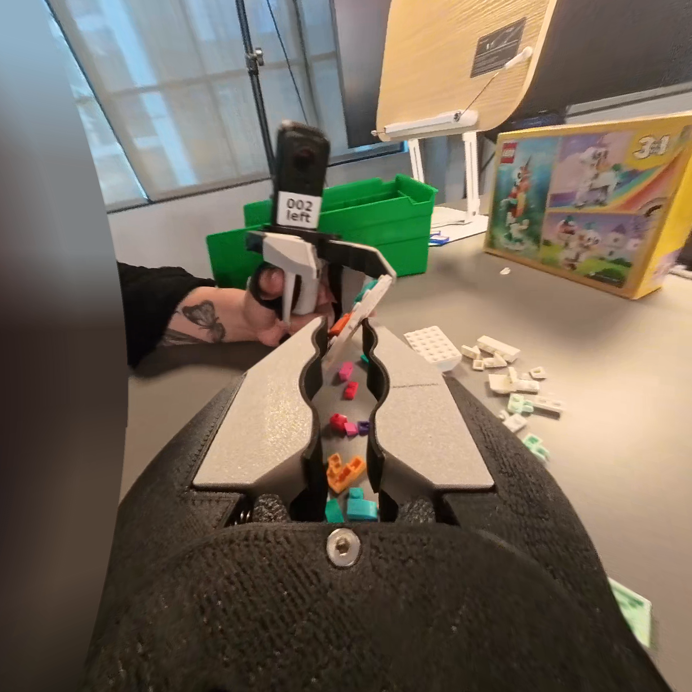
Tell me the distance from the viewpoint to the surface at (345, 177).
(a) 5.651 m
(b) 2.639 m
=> b
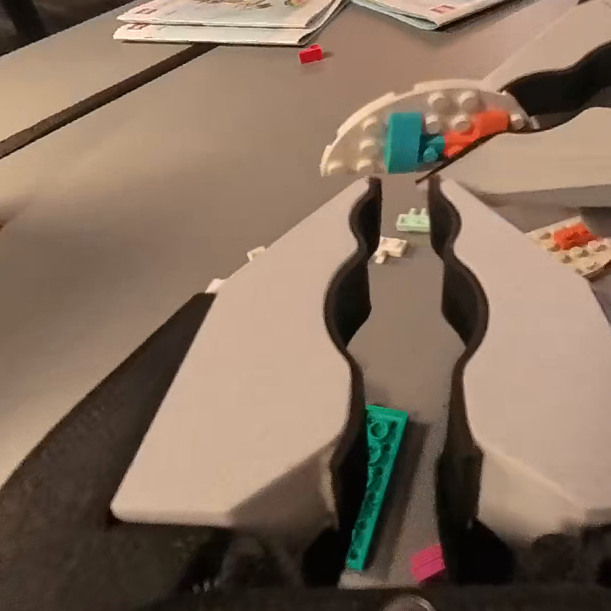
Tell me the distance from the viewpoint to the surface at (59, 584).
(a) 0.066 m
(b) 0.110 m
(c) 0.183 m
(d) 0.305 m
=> a
